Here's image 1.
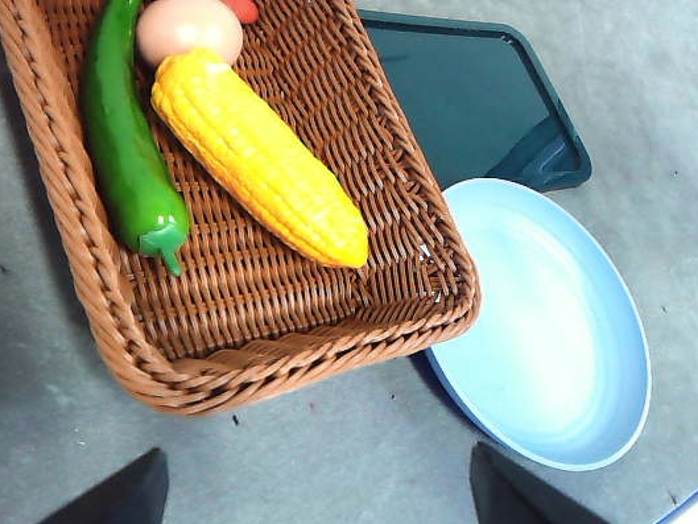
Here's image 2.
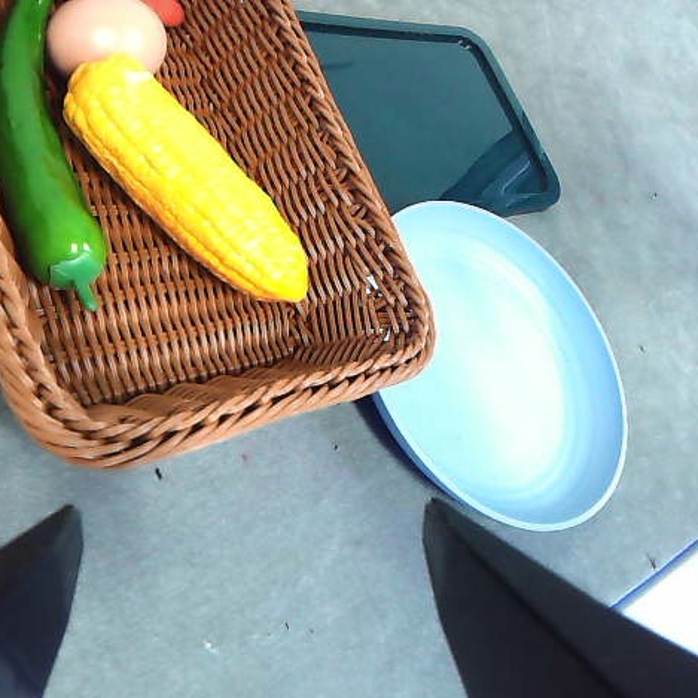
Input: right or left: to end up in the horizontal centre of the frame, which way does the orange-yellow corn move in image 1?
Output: right
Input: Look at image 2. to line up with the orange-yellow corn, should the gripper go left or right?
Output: left
